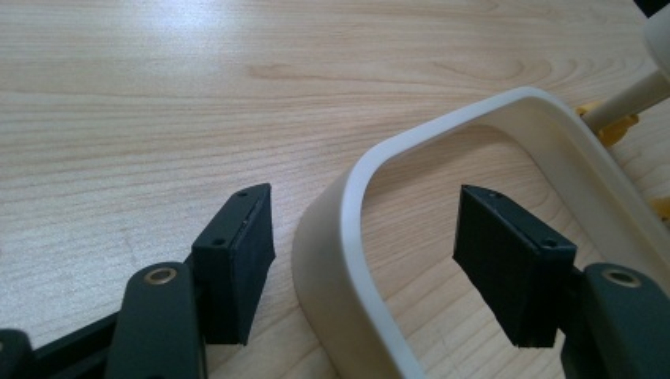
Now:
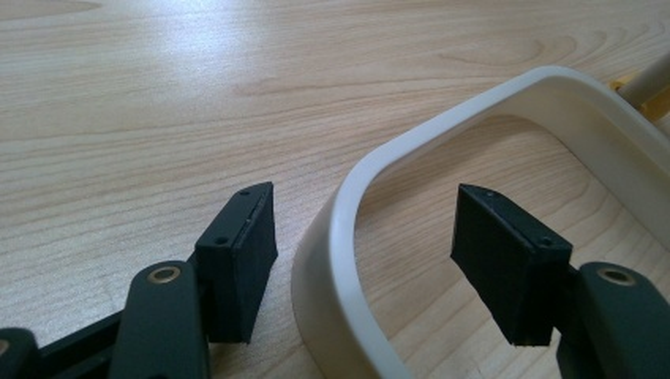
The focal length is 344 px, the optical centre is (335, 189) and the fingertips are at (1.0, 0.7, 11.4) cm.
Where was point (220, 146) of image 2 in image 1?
[234, 122]
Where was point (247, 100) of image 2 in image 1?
[260, 82]
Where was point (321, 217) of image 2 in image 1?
[326, 200]
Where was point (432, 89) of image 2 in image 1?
[425, 93]
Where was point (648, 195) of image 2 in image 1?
[594, 209]
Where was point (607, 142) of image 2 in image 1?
[568, 160]
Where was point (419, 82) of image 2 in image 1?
[414, 86]
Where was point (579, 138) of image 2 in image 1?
[544, 153]
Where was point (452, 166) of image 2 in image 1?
[436, 166]
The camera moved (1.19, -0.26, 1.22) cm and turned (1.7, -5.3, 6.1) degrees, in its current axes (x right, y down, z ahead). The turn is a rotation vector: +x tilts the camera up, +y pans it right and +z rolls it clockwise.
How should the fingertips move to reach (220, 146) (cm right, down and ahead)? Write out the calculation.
Same point in image 1: (234, 122)
Lens distortion: small
Without the rotation = (234, 122) rotated by (-1.7, 5.3, -6.1) degrees = (262, 143)
Parallax in x = 262 - 220 = 42 px
Pixels from centre = 262 - 335 = -73 px
Depth = (focal length * move right - pixels from centre * move ahead) / parallax = (344 * 1.19 - (-73) * 1.22) / 42 = (409.36 - (-89.06)) / 42 = 498.42 / 42 = 11.9 cm
Right of the camera = (x - centre x) * depth / focal length = (220 - 335) * 11.9 / 344 = -4.0 cm
Down from the camera = (y - centre y) * depth / focal length = (146 - 189) * 11.9 / 344 = -1.5 cm
From the fingertips = (right, down, depth) - fingertips = (-4.0, -1.5, 11.9) - (1.0, 0.7, 11.4) = (-5.0, -2.2, 0.5) cm
If I closed now, would that point be between the fingertips? no
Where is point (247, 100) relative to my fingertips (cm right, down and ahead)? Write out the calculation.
Same point in image 1: (260, 82)
Lens distortion: small
Without the rotation = (260, 82) rotated by (-1.7, 5.3, -6.1) degrees = (283, 101)
Parallax in x = 283 - 247 = 36 px
Pixels from centre = 283 - 335 = -52 px
Depth = (focal length * move right - pixels from centre * move ahead) / parallax = (344 * 1.19 - (-52) * 1.22) / 36 = (409.36 - (-63.44)) / 36 = 472.8 / 36 = 13.1 cm
Right of the camera = (x - centre x) * depth / focal length = (247 - 335) * 13.1 / 344 = -3.4 cm
Down from the camera = (y - centre y) * depth / focal length = (100 - 189) * 13.1 / 344 = -3.4 cm
From the fingertips = (right, down, depth) - fingertips = (-3.4, -3.4, 13.1) - (1.0, 0.7, 11.4) = (-4.4, -4.1, 1.7) cm
If I closed now, would that point be between the fingertips? no
